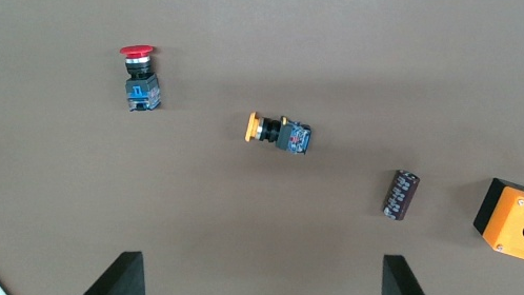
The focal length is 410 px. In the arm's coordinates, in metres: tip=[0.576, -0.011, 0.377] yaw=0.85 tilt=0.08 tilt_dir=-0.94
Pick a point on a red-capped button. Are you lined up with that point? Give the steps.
Red-capped button: at (140, 51)
Spot straight below the gripper: (288, 105)
Offset right in the image ≈ -0.176 m
Offset up in the image ≈ 0.073 m
Image right, in the arm's axes = (cos(yaw), sin(yaw)) = (cos(0.85), sin(0.85)) = (0.660, 0.751)
Image up, in the arm's axes = (-sin(yaw), cos(yaw)) = (-0.751, 0.660)
Move = offset right × image right + offset up × image up = -0.176 × (0.660, 0.751) + 0.073 × (-0.751, 0.660) = (-0.171, -0.084) m
Goal = tip + move = (0.576, -0.011) + (-0.171, -0.084) = (0.405, -0.095) m
Distance to move = √((-0.171)² + (-0.084)²) = 0.191 m
Lined up (within 0.02 m)? 0.191 ≥ 0.02, so no
